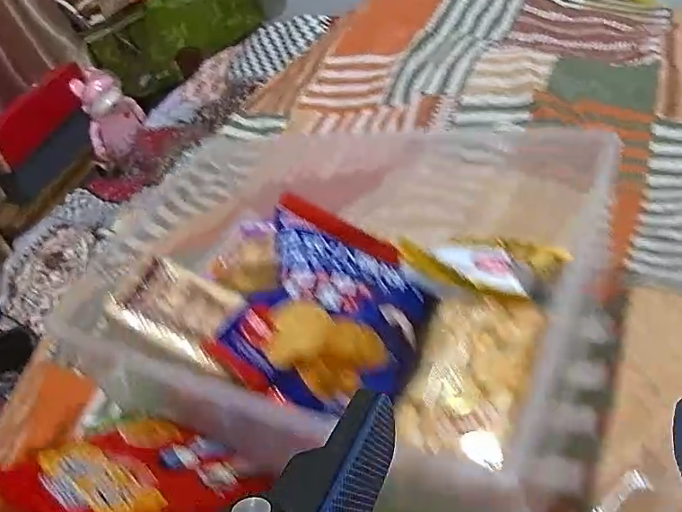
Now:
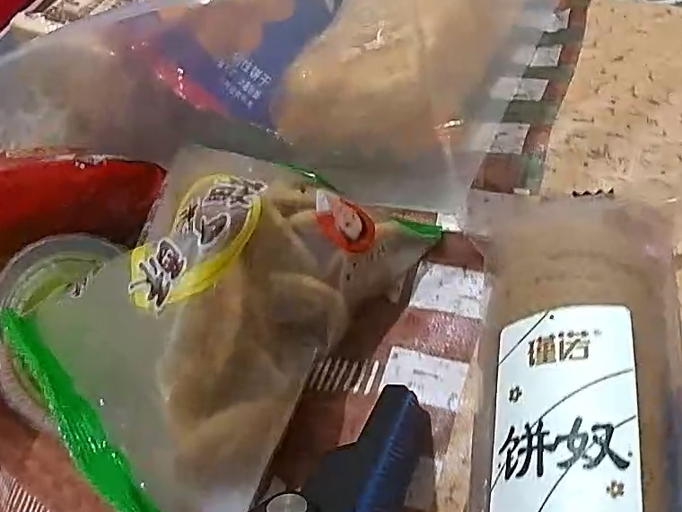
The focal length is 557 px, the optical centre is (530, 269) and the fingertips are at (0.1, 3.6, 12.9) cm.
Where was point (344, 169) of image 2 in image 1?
[444, 508]
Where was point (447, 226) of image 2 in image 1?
out of view
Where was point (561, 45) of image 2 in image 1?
[606, 362]
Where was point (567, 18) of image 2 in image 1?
[610, 329]
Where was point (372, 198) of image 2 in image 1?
out of view
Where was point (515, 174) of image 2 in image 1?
[575, 509]
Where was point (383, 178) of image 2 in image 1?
out of view
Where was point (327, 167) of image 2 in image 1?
[431, 508]
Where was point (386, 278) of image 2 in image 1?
out of view
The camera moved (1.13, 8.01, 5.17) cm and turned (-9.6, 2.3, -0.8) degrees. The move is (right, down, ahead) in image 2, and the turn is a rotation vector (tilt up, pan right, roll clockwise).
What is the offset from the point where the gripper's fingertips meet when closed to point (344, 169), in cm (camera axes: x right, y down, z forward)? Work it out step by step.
In image 1: (444, 508)
Lens distortion: too large to triangulate
Estimated depth ≈ 14.3 cm
Right of the camera ≈ -5.0 cm
Down from the camera ≈ -2.7 cm
From the fingertips = (right, down, depth) − fingertips = (-5.0, -2.7, 14.3) − (0.1, 3.6, 12.9) = (-5.1, -6.3, 1.4) cm
Would closing now pinch that exact spot? no
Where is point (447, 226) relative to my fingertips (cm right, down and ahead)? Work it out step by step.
In image 1: out of view, so can't triangulate
Estimated depth ≈ 14.8 cm
Right of the camera = (x − centre x) × depth / focal length = (447 − 530) × 14.8 / 557 = -2.2 cm
Down from the camera = (y − centre y) × depth / focal length = (226 − 269) × 14.8 / 557 = -1.1 cm
From the fingertips = (right, down, depth) − fingertips = (-2.2, -1.1, 14.8) − (0.1, 3.6, 12.9) = (-2.3, -4.7, 1.9) cm
Would closing now pinch that exact spot? no
